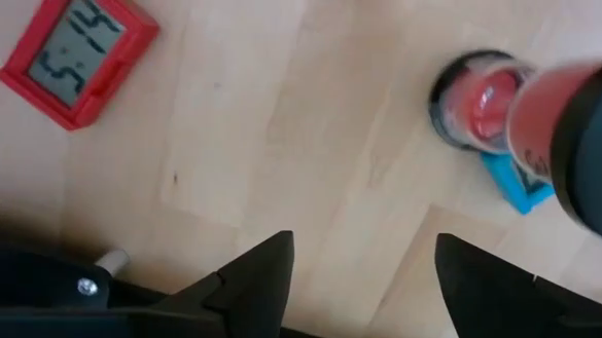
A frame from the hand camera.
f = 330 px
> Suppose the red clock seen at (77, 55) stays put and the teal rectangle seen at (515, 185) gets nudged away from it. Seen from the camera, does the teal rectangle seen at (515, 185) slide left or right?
Right
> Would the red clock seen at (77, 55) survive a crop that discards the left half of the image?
No
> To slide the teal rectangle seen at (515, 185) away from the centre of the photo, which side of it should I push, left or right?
Left
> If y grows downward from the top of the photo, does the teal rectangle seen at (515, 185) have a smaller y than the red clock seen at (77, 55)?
No
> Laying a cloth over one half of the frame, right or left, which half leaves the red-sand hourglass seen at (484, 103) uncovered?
Left
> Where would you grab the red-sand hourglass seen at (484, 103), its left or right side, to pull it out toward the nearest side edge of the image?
Right
